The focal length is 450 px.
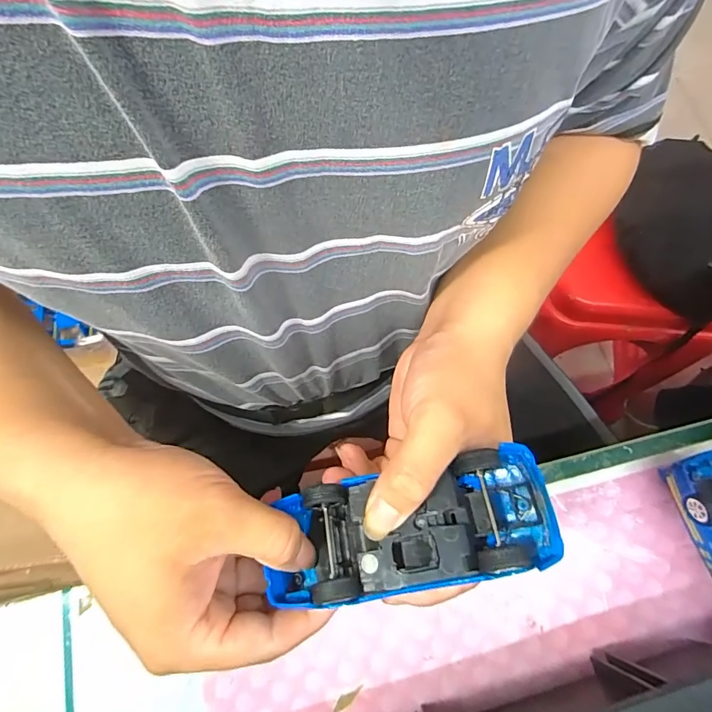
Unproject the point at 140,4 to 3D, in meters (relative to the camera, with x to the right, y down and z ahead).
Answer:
(-0.063, -0.103, 0.131)

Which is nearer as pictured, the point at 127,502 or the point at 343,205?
the point at 127,502

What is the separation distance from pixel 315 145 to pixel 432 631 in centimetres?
31.3

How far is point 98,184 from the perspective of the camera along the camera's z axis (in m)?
0.164

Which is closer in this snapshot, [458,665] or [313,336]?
[313,336]

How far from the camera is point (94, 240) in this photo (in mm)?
182

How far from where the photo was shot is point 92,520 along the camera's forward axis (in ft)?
0.578

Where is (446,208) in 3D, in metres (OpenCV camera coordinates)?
(0.044, -0.072, 0.220)

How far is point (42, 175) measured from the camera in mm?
157

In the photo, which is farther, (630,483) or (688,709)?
(630,483)

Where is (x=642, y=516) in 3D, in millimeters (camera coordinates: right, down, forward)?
(218, 122, 341)

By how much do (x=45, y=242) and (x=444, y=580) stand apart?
0.698ft

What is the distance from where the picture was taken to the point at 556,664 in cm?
31.0

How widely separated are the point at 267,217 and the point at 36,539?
2.428 feet

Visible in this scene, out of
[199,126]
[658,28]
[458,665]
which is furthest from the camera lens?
[458,665]

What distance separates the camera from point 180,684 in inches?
11.87

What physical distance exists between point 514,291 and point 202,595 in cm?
22.3

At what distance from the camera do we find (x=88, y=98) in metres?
0.144

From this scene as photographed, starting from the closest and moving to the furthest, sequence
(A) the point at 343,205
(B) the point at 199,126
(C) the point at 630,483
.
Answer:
(B) the point at 199,126
(A) the point at 343,205
(C) the point at 630,483

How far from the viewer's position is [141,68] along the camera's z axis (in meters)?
0.143

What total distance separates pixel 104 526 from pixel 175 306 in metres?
0.104

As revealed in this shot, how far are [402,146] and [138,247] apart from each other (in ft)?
0.391

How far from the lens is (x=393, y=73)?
6.40 inches
